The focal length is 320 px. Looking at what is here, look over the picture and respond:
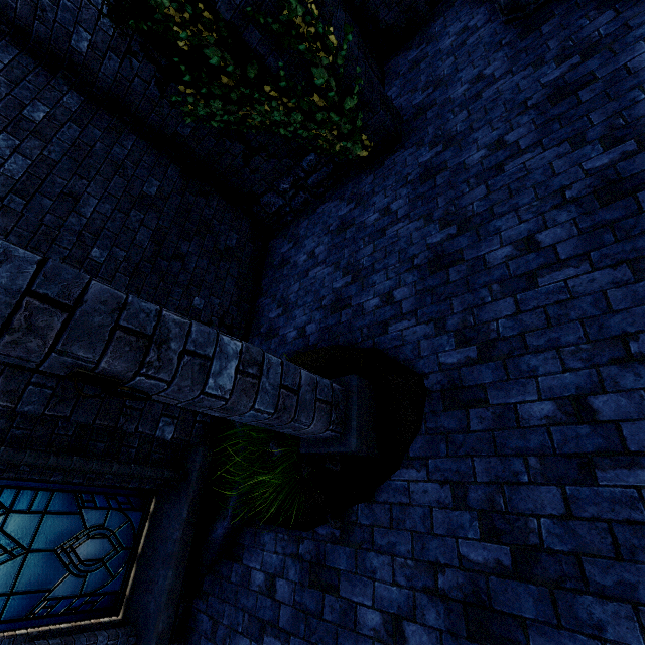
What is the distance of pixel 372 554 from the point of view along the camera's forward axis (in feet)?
9.14

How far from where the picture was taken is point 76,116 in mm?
4738

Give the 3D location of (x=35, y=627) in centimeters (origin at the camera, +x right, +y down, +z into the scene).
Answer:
(-297, 316, 334)

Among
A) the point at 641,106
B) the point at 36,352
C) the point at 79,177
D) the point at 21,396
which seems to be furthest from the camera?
the point at 79,177

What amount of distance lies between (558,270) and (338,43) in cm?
393

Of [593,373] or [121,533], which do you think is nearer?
[593,373]

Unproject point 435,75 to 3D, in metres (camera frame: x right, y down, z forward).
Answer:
(1.81, -3.95, 5.15)

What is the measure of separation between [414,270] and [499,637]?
3123 mm

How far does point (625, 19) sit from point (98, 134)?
6638mm

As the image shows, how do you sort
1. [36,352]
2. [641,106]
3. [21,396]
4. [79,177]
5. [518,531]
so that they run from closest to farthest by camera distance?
[36,352] → [518,531] → [641,106] → [21,396] → [79,177]

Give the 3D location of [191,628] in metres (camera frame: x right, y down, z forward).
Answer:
(-1.58, 3.71, 3.92)

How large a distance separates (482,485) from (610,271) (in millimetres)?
1871

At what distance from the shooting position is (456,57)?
16.3 feet

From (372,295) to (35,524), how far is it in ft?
15.1

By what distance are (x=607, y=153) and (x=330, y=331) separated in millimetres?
3258

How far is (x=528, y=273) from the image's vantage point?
2.84m

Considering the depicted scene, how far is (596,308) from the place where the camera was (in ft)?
7.82

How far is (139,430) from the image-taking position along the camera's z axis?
413 cm

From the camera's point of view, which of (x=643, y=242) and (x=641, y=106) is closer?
(x=643, y=242)

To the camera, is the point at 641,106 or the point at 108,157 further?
the point at 108,157

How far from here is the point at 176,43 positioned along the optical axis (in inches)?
173

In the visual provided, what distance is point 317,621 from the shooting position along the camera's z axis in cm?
288

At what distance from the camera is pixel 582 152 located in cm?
295
